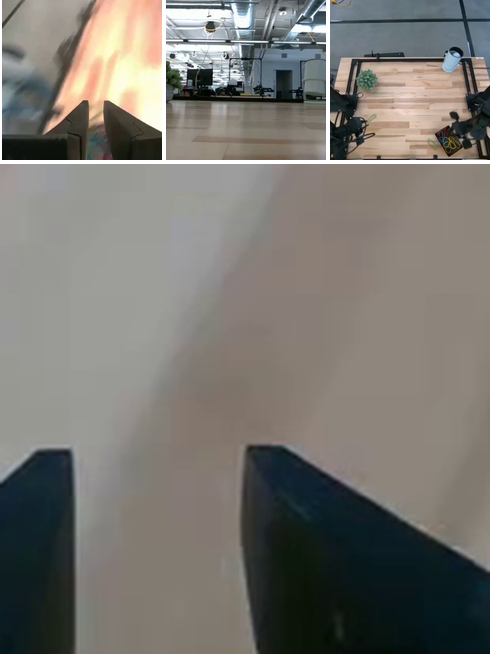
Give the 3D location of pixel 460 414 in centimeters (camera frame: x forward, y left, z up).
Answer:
(32.7, -6.3, -0.1)

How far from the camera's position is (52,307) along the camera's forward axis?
12.94 inches

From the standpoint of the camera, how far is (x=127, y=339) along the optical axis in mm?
327

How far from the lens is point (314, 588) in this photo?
0.291 feet

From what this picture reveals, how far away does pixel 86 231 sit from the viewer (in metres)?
0.340

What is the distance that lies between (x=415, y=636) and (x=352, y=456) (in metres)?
0.249

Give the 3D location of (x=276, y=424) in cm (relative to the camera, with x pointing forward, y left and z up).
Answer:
(32.1, -0.8, -0.4)

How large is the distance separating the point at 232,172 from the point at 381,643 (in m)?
0.294

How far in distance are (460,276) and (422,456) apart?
6.4 cm

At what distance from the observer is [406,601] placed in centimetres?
7.6

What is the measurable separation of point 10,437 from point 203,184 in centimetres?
11.1

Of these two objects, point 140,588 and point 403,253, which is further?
point 403,253

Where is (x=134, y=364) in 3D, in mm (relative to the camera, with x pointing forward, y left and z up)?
(324, 36, 14)

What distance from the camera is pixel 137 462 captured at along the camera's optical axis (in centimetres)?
31.3

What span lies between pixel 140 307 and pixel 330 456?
0.076 meters

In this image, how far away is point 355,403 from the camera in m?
0.326

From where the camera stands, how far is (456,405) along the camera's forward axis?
328mm

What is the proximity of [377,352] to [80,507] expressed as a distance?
0.105 metres

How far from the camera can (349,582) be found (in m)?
0.081
